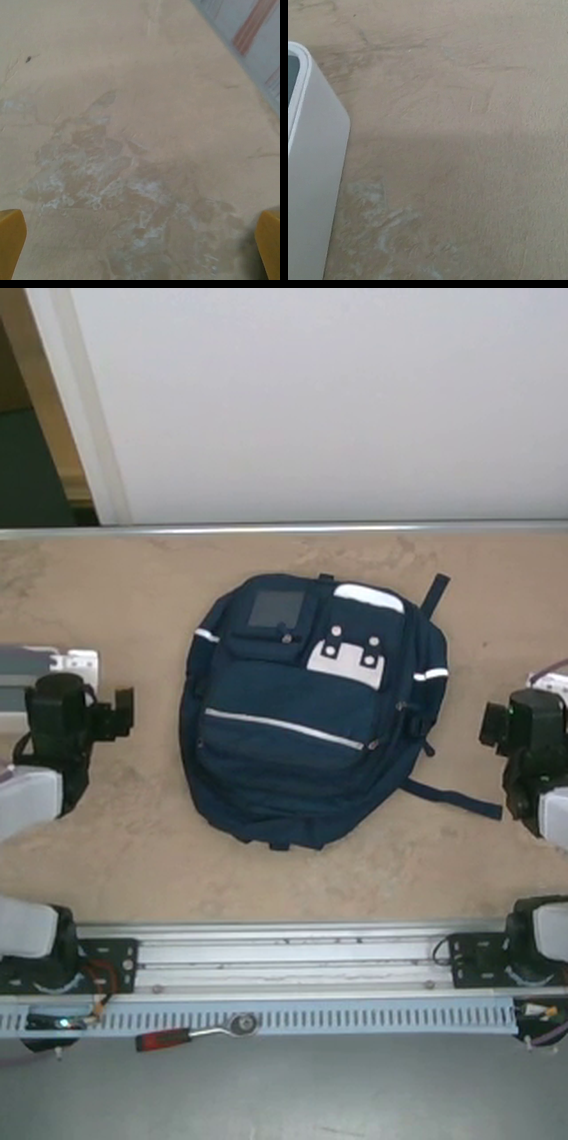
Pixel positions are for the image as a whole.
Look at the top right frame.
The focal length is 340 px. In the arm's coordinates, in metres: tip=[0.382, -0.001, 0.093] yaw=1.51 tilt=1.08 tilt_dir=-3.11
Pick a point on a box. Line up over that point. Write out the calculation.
Box: pixel (303, 150)
Where the gripper would land: (441, 265)
Error right in the picture ~ -0.053 m
Error up in the picture ~ 0.038 m
Picture right, in the arm's axes = (cos(yaw), sin(yaw)) = (cos(1.51), sin(1.51)) = (0.061, 0.998)
Picture up, in the arm's axes = (-sin(yaw), cos(yaw)) = (-0.998, 0.061)
Move = error right * picture right + error up * picture up = -0.053 * (0.061, 0.998) + 0.038 * (-0.998, 0.061) = (-0.041, -0.051) m
New position = tip + move = (0.382, -0.001) + (-0.041, -0.051) = (0.341, -0.052) m
Length of the move = sqrt((-0.041)**2 + (-0.051)**2) = 0.065 m
Lined up to begin with (within 0.02 m)? 0.065 >= 0.02, so no
